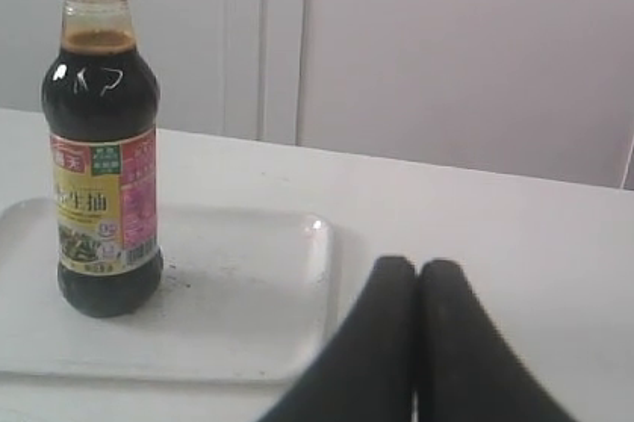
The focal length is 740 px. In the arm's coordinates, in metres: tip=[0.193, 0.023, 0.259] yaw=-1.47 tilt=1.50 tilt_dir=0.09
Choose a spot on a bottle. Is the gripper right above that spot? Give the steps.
Bottle: pixel (102, 183)
Spot straight below the gripper: below the image
Gap right in the image ≈ -0.177 m
Gap up in the image ≈ 0.305 m
Image right, in the arm's axes = (cos(yaw), sin(yaw)) = (cos(-1.47), sin(-1.47)) = (0.101, -0.995)
Image up, in the arm's axes = (-sin(yaw), cos(yaw)) = (0.995, 0.101)
Move = gap right × image right + gap up × image up = -0.177 × (0.101, -0.995) + 0.305 × (0.995, 0.101) = (0.286, 0.207) m
Goal = tip + move = (0.193, 0.023) + (0.286, 0.207) = (0.479, 0.230) m
Distance to move = √(0.286² + 0.207²) = 0.353 m
Lined up (within 0.02 m)? 0.353 ≥ 0.02, so no
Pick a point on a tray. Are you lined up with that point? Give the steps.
Tray: pixel (253, 307)
Spot straight below the gripper: below the image
Gap right in the image ≈ -0.094 m
Gap up in the image ≈ 0.326 m
Image right, in the arm's axes = (cos(yaw), sin(yaw)) = (cos(-1.47), sin(-1.47)) = (0.101, -0.995)
Image up, in the arm's axes = (-sin(yaw), cos(yaw)) = (0.995, 0.101)
Move = gap right × image right + gap up × image up = -0.094 × (0.101, -0.995) + 0.326 × (0.995, 0.101) = (0.315, 0.126) m
Goal = tip + move = (0.193, 0.023) + (0.315, 0.126) = (0.508, 0.149) m
Distance to move = √(0.315² + 0.126²) = 0.339 m
Lined up (within 0.02 m)? 0.339 ≥ 0.02, so no
